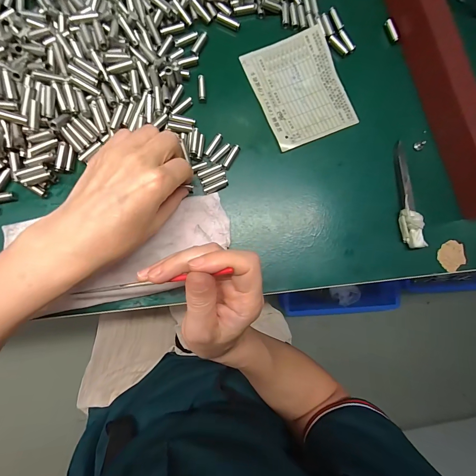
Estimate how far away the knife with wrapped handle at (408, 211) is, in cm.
26.8
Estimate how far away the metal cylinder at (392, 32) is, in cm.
28.7
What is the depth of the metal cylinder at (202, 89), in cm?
26.9
